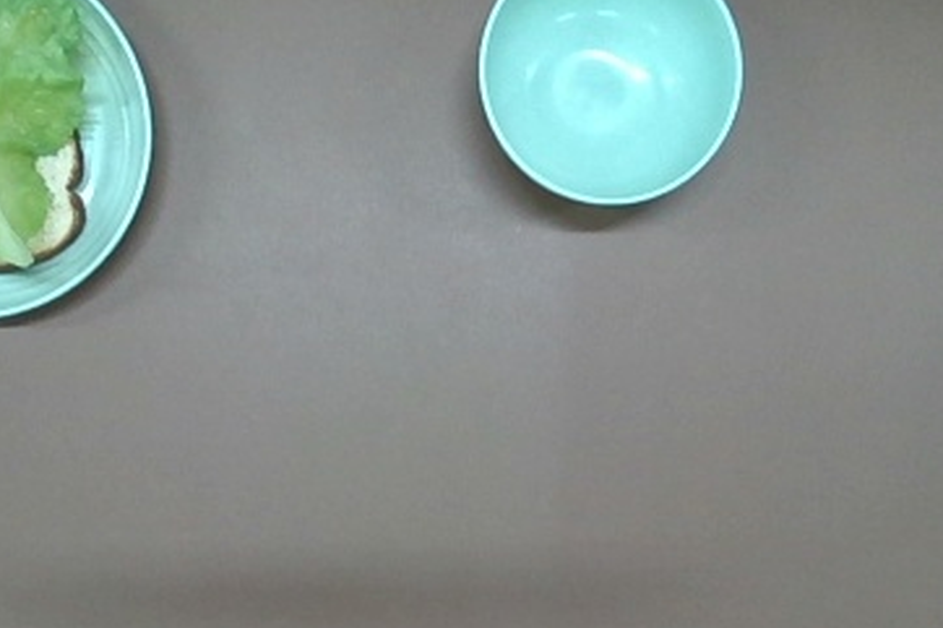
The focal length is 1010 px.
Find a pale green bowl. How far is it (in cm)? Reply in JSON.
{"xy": [608, 53], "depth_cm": 55.5}
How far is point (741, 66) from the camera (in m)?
0.52
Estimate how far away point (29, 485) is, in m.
0.57
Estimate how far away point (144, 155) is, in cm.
54.3
